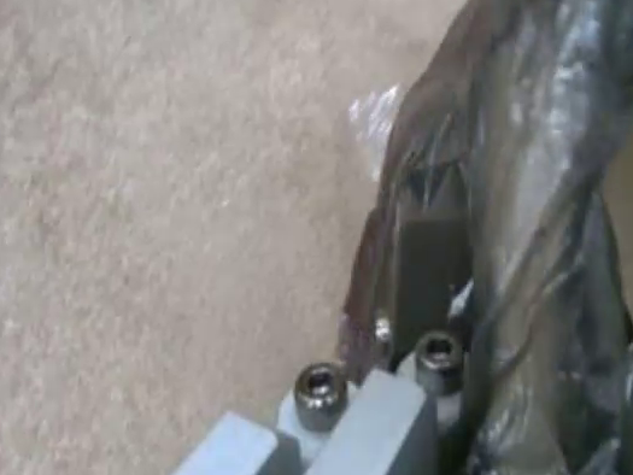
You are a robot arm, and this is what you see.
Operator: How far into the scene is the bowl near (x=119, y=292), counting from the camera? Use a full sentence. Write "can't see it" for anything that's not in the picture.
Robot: can't see it
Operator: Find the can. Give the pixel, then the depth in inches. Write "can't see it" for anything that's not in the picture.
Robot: can't see it
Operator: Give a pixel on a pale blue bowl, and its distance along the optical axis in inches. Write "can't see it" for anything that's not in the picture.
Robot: can't see it
